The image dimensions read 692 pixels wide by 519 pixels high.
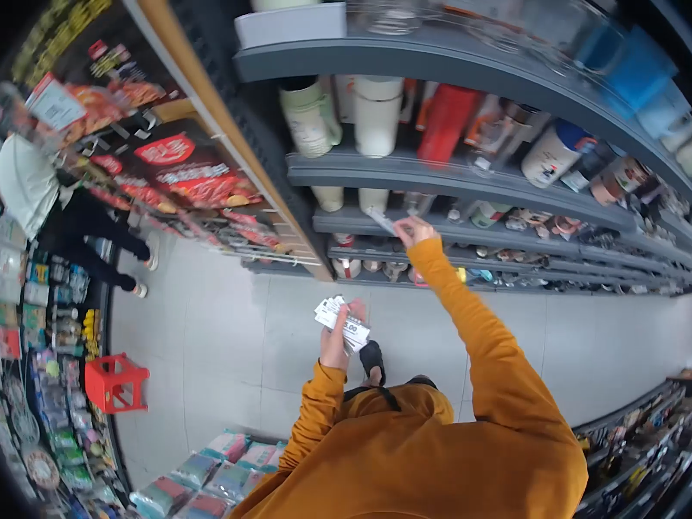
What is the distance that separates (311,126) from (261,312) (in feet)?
4.390

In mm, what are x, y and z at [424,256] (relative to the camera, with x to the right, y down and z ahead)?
(152, -6, 501)

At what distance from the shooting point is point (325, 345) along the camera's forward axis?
46.4cm

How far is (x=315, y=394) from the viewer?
1.370ft

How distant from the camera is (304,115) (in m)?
0.340

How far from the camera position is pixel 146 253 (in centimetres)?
152.7

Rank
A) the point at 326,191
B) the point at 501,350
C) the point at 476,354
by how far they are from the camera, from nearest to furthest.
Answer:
the point at 501,350 < the point at 476,354 < the point at 326,191

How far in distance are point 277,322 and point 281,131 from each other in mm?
1297

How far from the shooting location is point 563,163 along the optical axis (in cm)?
32.5

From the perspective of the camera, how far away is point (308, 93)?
12.23 inches

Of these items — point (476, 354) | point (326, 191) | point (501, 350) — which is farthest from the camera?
point (326, 191)

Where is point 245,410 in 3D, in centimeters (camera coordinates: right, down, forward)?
(-64.9, 94.6, 139.4)

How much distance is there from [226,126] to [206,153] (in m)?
0.047

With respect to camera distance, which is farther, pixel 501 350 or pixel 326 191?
pixel 326 191

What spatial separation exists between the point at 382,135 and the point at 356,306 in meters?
0.318

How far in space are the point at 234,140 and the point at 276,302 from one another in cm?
132.5

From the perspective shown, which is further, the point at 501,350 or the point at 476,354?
the point at 476,354

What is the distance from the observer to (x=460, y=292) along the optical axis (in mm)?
461

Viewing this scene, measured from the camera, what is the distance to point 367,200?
645mm

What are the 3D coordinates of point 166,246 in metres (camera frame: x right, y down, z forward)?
(-1.300, -0.101, 1.597)

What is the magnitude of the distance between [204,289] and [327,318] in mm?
1326

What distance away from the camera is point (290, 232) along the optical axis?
1.842ft
